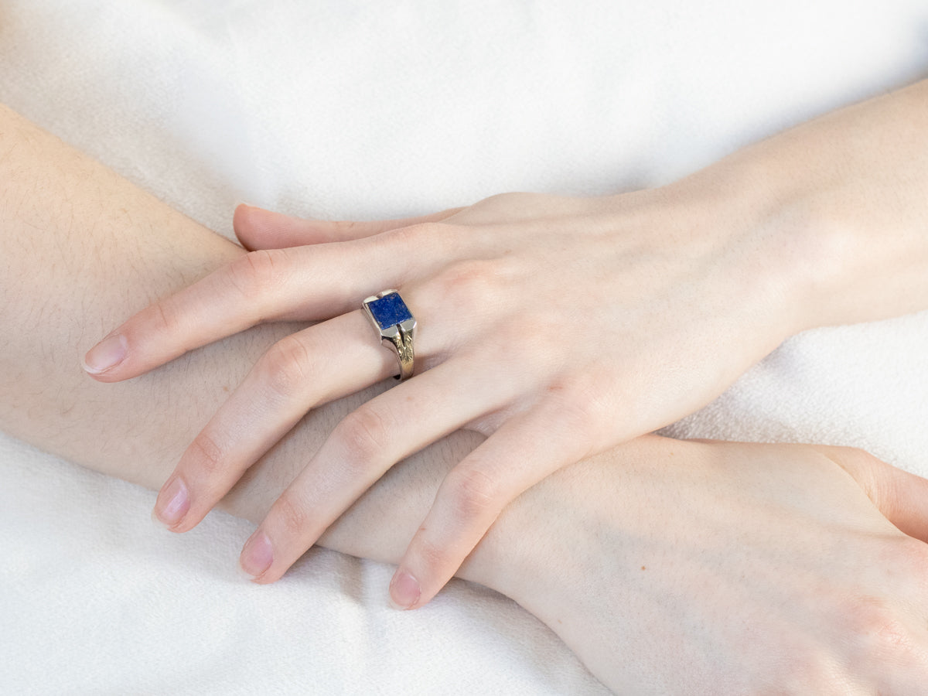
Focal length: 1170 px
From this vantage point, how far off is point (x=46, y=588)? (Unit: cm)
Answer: Seen from the camera, point (x=46, y=588) lies at a depth of 28.9cm.
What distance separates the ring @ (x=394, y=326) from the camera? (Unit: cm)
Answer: Seen from the camera, the ring @ (x=394, y=326) lies at a depth of 28.7cm.
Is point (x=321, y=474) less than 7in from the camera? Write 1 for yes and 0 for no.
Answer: 0
